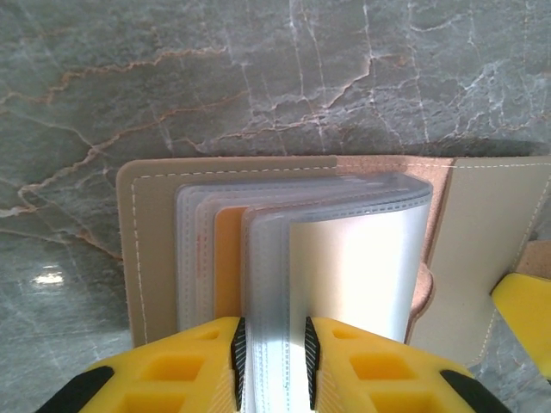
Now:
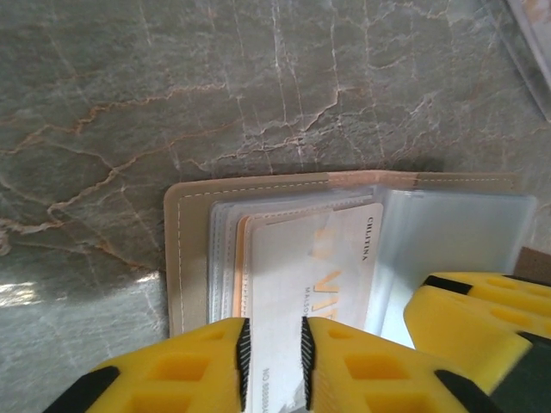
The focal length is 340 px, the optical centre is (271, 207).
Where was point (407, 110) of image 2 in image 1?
[461, 85]
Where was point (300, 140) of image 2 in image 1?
[321, 119]
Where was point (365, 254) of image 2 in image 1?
moved
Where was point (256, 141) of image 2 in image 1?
[266, 119]
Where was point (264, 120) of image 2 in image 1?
[276, 93]
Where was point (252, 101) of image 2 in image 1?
[261, 70]
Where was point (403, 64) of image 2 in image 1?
[457, 25]
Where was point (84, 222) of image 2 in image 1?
[62, 208]
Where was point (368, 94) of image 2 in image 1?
[410, 63]
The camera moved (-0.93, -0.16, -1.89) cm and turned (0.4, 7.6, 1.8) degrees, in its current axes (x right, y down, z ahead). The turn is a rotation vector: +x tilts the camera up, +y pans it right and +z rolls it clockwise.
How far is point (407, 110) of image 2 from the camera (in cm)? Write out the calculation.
Match in image 1: (461, 85)
Lens distortion: small
Without the rotation = (461, 85) rotated by (-0.4, -7.6, -1.8) degrees = (402, 90)
Parallax in y = 90 − 110 = -20 px
Pixels from centre = 90 − 207 = -117 px
Depth = (focal length × move down − pixels from centre × move ahead) ÷ parallax = (340 × (-0.16) − (-117) × (-1.89)) ÷ (-20) = (-54.4 − 221.13) ÷ (-20) = -275.53 ÷ (-20) = 13.8 cm
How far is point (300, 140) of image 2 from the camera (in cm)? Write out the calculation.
Match in image 1: (321, 119)
Lens distortion: small
Without the rotation = (321, 119) rotated by (-0.4, -7.6, -1.8) degrees = (273, 122)
Parallax in x = 273 − 300 = -27 px
Pixels from centre = 273 − 271 = 2 px
Depth = (focal length × move right − pixels from centre × move ahead) ÷ parallax = (340 × (-0.93) − 2 × (-1.89)) ÷ (-27) = (-316.2 − (-3.78)) ÷ (-27) = -312.42 ÷ (-27) = 11.6 cm
